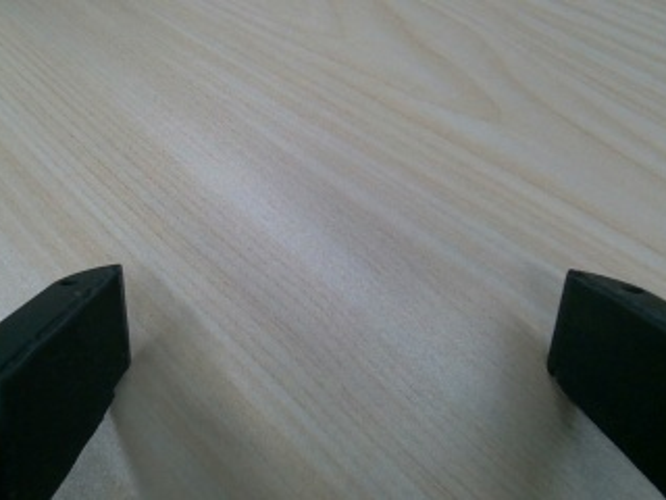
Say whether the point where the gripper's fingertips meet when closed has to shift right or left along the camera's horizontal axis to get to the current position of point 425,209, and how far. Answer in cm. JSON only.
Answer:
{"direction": "right", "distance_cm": 2.5}

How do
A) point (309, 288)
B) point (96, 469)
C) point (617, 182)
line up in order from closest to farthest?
point (96, 469) < point (309, 288) < point (617, 182)

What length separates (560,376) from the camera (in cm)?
9.9

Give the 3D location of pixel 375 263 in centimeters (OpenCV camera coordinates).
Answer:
(1.0, 0.3, 11.2)

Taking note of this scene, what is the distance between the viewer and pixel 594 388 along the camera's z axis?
0.08 meters

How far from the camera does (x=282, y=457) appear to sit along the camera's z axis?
91 mm

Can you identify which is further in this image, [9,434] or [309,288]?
[309,288]

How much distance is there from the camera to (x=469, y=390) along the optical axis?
100mm

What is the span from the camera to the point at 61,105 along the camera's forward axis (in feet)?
0.41

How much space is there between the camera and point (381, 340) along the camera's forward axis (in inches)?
4.08

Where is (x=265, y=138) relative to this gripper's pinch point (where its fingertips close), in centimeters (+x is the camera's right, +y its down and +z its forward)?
(-1.8, -3.8, 1.3)

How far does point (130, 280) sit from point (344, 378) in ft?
0.18

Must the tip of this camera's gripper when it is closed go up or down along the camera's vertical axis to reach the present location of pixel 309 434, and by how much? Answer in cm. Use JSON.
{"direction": "down", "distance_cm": 3.2}

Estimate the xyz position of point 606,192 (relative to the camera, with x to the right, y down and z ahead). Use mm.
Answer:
(73, -15, 128)

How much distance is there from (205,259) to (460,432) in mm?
69

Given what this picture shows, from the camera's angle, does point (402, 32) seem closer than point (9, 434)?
No

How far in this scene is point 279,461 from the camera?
0.09m

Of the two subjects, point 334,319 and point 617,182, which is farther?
point 617,182

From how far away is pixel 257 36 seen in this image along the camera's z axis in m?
0.14

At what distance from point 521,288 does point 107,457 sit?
0.326ft

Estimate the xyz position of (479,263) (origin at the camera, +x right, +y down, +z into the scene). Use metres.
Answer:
(0.036, 0.003, 0.115)

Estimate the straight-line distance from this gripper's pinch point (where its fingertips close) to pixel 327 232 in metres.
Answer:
0.01

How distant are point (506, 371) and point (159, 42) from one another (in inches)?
5.42

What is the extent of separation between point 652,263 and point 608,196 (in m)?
0.02

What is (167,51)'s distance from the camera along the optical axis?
0.455 feet

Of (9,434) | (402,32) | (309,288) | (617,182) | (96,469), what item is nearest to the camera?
(9,434)

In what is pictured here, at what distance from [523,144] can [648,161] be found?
0.03 meters
